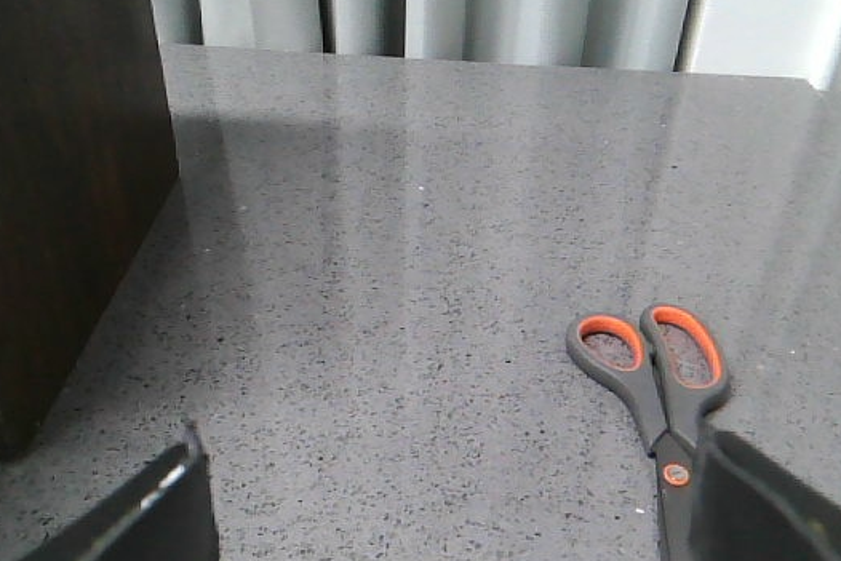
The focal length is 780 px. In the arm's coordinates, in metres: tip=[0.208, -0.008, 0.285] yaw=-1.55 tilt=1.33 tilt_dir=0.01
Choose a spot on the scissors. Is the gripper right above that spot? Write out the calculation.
Scissors: at (667, 400)
Where the gripper would land: below the picture
Error right in the picture ≈ 0.106 m
Error up in the picture ≈ 0.190 m
Picture right, in the arm's axes = (cos(yaw), sin(yaw)) = (cos(-1.55), sin(-1.55)) = (0.021, -1.000)
Picture up, in the arm's axes = (-sin(yaw), cos(yaw)) = (1.000, 0.021)
Move = error right × picture right + error up × picture up = 0.106 × (0.021, -1.000) + 0.190 × (1.000, 0.021) = (0.192, -0.102) m
Goal = tip + move = (0.208, -0.008) + (0.192, -0.102) = (0.400, -0.110) m
Distance to move = √(0.192² + (-0.102)²) = 0.217 m
Lined up (within 0.02 m)? 0.217 ≥ 0.02, so no
